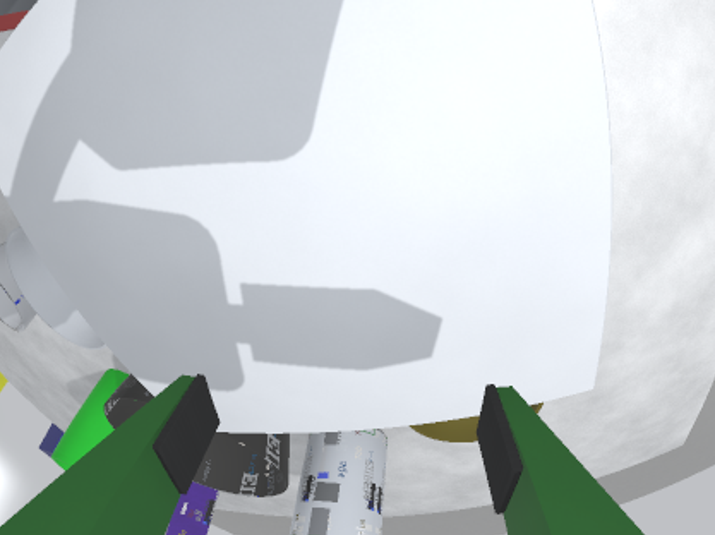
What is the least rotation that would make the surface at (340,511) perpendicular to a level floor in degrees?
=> Approx. 0°
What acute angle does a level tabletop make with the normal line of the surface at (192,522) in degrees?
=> Approx. 0°
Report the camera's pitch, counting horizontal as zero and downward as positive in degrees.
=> Approx. 52°
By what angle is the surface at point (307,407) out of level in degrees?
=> Approx. 0°
